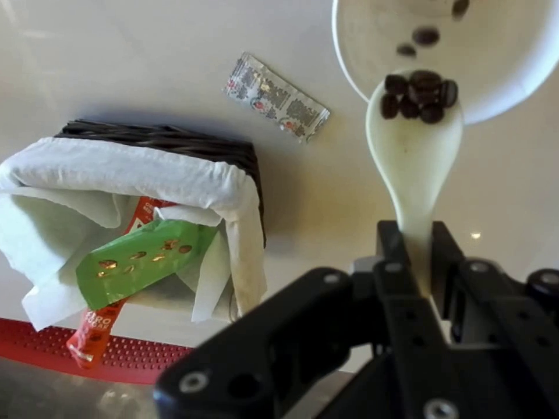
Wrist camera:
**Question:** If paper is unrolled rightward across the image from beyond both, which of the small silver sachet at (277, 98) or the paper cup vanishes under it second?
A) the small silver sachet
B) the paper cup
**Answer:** B)

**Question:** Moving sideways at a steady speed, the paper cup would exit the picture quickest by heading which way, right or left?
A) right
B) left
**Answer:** A)

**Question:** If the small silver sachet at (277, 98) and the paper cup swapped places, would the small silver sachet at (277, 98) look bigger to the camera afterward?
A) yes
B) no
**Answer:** A)

